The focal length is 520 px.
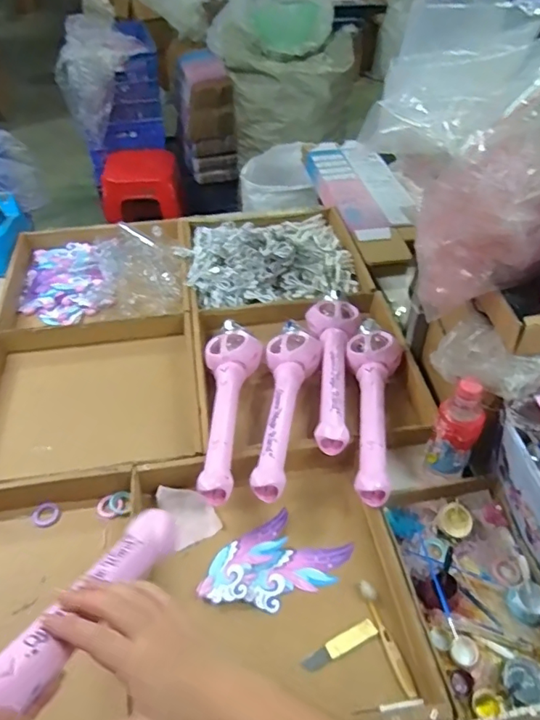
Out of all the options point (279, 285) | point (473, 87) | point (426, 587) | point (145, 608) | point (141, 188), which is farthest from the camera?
point (141, 188)

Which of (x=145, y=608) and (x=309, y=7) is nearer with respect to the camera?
(x=145, y=608)

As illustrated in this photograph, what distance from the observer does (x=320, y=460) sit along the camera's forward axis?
32.95 inches

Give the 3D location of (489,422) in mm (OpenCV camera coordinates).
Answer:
(314, 89, 749)

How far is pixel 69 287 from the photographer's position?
3.722 feet

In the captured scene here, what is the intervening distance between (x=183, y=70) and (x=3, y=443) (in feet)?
6.597

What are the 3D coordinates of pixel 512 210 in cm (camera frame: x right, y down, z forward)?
(26.8, -16.6, 58.1)

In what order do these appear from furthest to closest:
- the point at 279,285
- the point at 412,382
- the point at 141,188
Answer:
1. the point at 141,188
2. the point at 279,285
3. the point at 412,382

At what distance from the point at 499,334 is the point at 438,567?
0.317 metres

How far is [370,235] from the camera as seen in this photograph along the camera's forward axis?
1.191m

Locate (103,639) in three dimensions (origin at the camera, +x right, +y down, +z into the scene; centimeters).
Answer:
(-11.7, 19.6, 36.8)

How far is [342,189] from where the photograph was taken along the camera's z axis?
1352mm

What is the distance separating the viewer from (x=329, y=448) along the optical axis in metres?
0.792

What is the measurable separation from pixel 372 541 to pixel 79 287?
79.5 centimetres

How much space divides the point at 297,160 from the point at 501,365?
1185 millimetres

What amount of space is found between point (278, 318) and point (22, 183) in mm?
863

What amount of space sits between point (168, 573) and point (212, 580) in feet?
0.202

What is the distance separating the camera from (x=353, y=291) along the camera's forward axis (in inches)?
43.47

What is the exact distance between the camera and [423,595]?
700 mm

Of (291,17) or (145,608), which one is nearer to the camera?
(145,608)

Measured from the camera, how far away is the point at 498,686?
0.611m

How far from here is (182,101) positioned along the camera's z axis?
2.295 meters

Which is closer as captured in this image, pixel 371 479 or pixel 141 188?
pixel 371 479
